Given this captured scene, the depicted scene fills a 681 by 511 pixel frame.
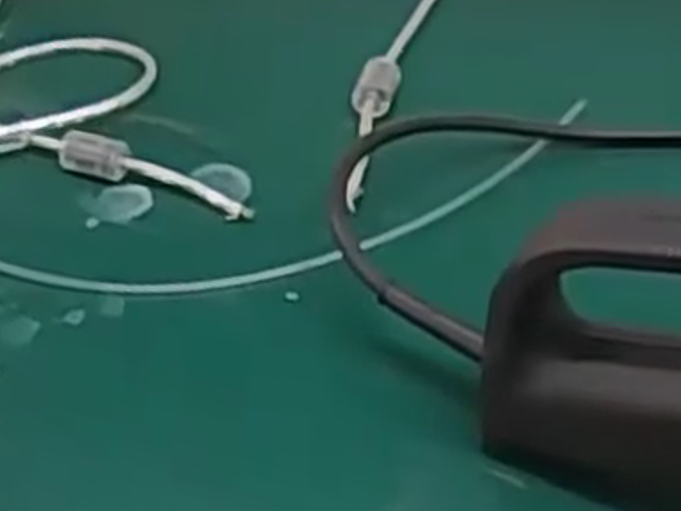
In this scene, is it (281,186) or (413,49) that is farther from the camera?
(413,49)

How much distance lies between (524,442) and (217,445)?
0.096 metres

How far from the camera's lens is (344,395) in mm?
420

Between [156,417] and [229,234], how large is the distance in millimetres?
92

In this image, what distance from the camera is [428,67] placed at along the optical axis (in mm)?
552

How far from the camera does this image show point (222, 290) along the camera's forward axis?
18.31 inches

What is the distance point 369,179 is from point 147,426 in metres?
0.142

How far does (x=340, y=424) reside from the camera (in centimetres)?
41.1

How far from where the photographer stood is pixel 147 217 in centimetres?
49.5

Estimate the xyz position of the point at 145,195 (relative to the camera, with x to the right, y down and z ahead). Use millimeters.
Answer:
(-76, -23, 501)

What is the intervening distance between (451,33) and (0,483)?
0.286 metres

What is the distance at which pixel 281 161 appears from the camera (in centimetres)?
51.3

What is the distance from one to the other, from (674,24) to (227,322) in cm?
26.0

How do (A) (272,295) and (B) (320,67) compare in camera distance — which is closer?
(A) (272,295)

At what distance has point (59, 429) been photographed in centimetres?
41.7

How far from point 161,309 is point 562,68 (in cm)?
21.2

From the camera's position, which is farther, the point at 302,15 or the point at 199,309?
the point at 302,15

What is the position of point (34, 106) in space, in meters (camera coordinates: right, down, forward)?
(-0.131, -0.064, 0.549)

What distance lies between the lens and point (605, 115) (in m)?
0.534

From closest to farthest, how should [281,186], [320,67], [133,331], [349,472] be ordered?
[349,472] < [133,331] < [281,186] < [320,67]

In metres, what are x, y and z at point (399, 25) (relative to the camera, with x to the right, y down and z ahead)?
(0.026, -0.102, 0.577)

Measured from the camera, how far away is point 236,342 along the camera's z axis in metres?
0.442

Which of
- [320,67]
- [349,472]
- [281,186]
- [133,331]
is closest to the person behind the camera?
[349,472]
